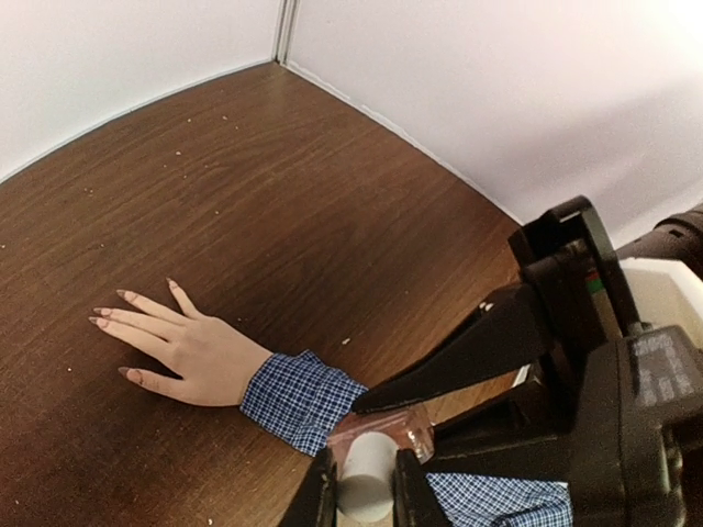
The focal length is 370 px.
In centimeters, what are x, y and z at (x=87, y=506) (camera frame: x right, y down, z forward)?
(-24.1, 20.4, 21.9)

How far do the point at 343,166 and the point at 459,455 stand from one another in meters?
0.486

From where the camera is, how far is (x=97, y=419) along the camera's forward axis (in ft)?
0.869

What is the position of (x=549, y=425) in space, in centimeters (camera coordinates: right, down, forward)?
(5.9, 4.7, 9.9)

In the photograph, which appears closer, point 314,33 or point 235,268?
point 235,268

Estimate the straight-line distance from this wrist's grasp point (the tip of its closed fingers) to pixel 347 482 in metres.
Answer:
0.010

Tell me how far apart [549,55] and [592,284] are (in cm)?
50.8

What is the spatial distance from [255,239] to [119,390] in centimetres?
22.8

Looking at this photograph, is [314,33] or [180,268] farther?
[314,33]

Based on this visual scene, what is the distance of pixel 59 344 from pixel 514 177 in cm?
68.4

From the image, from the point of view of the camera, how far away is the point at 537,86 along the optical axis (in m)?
0.467

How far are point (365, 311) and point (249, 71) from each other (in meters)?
0.553

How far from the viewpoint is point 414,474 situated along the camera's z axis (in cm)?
7.7

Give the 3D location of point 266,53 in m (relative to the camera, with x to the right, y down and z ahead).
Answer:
(-0.209, -0.485, 0.697)

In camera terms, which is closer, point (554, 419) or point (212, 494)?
point (554, 419)

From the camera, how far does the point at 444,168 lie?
60.6 cm

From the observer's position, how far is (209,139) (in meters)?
0.502

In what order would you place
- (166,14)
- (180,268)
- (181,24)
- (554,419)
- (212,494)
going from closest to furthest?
(554,419)
(212,494)
(180,268)
(166,14)
(181,24)

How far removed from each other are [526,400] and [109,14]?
0.664 m

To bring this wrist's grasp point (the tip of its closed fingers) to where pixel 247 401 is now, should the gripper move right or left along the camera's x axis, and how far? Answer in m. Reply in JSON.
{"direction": "left", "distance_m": 0.095}

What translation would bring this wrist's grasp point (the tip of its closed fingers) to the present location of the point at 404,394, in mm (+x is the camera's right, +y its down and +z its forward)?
(13, -13, 26)

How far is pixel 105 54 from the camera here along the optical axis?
1.351 ft

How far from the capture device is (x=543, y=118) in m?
0.491

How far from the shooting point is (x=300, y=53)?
2.308 feet

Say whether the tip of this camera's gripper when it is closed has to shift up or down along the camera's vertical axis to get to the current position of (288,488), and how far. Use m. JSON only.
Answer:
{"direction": "down", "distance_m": 0.135}

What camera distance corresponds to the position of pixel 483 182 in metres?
0.607

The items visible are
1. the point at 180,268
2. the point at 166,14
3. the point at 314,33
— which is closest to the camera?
the point at 180,268
